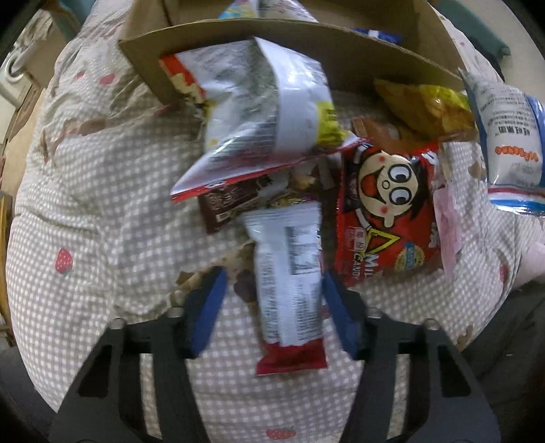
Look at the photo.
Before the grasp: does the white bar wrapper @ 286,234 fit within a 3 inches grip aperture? Yep
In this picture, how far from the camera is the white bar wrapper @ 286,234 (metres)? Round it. 0.11 metres
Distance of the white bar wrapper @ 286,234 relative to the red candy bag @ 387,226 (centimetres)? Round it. 6 centimetres
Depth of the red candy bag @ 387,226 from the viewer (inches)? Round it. 4 inches
